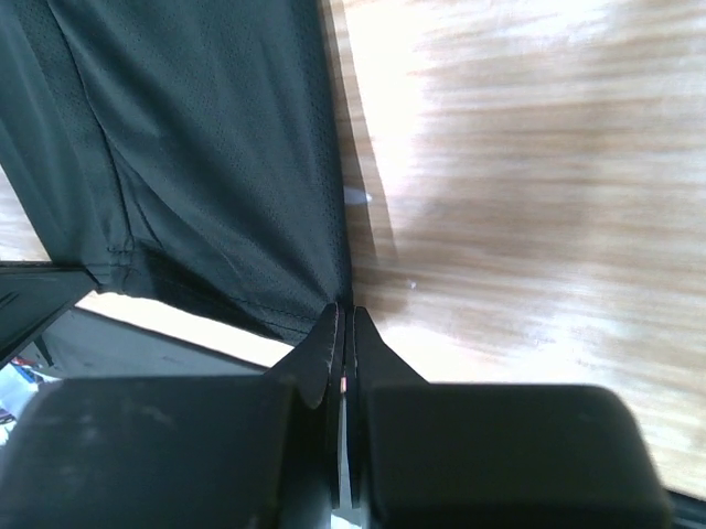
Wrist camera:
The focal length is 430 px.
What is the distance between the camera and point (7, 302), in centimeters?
22.1cm
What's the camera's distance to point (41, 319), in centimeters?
23.3cm
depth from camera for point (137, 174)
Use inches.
6.9in
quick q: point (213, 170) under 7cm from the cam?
No
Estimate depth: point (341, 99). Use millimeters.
119mm
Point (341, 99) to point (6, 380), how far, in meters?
0.564m
